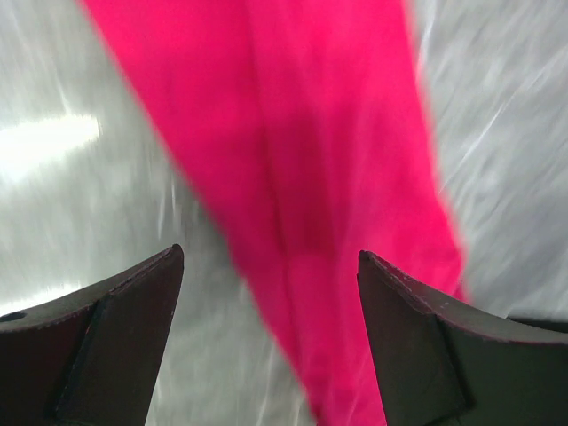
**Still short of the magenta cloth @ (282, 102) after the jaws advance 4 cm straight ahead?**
yes

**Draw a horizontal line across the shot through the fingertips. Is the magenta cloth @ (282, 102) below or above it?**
above

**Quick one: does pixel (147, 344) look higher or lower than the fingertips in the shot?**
lower

